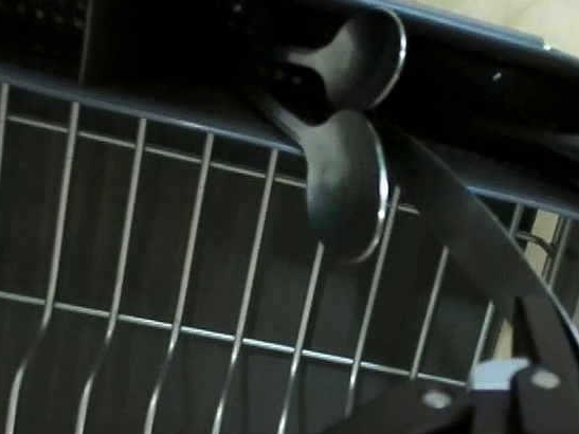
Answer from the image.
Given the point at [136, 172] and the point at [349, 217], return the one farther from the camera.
point at [136, 172]
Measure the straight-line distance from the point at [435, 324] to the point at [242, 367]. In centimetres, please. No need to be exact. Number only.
10
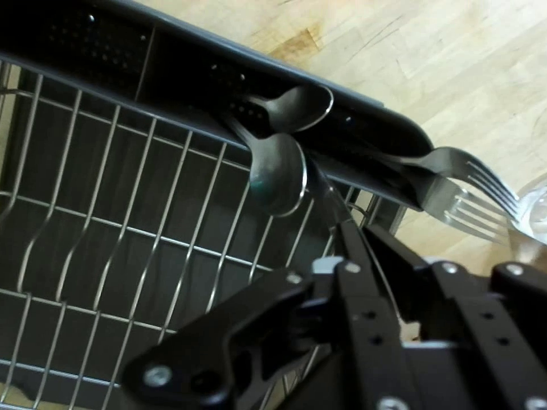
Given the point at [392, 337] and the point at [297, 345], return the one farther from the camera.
point at [297, 345]
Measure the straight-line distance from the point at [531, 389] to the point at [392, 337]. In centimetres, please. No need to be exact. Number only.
3
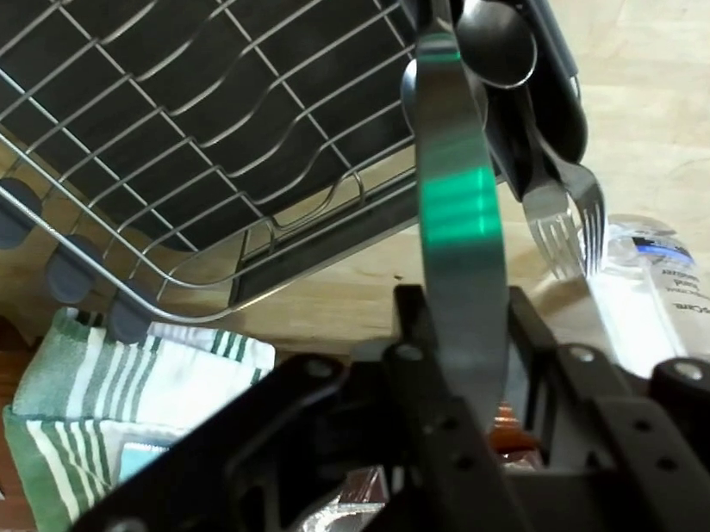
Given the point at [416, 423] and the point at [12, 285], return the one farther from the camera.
point at [12, 285]
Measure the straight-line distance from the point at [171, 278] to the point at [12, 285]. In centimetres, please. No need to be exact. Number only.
25
